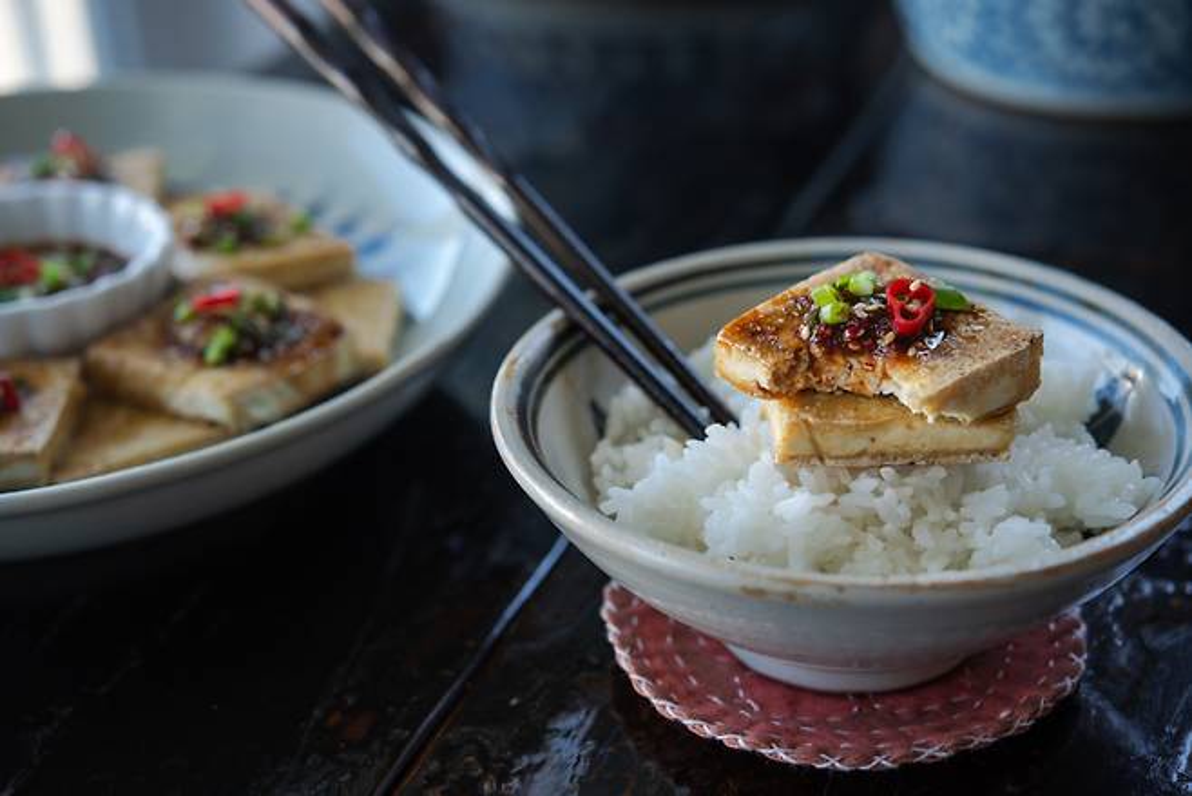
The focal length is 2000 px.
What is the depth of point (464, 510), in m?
0.544
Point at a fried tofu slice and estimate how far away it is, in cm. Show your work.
Pixel: (915, 379)
Endpoints: (716, 339), (1038, 368)
Size in pixels = sqrt((1038 - 716)^2 + (368 - 339)^2) = 323 px
Real size ≈ 7.0 cm
Depth = focal length * real size / size in pixels = 2000 * 7.0 / 323 = 43.3 cm
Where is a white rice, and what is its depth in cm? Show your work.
Pixel: (875, 499)
Endpoints: (598, 488), (1153, 488)
Size in pixels = 1153 - 598 = 555 px
Real size ≈ 12.3 cm
Depth = focal length * real size / size in pixels = 2000 * 12.3 / 555 = 44.3 cm
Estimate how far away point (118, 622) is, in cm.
50.0
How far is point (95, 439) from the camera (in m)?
0.559
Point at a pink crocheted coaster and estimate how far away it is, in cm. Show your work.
Pixel: (843, 718)
Endpoints: (629, 679), (1067, 693)
Size in pixels = sqrt((1067 - 629)^2 + (693 - 679)^2) = 438 px
Real size ≈ 9.9 cm
Depth = focal length * real size / size in pixels = 2000 * 9.9 / 438 = 45.2 cm
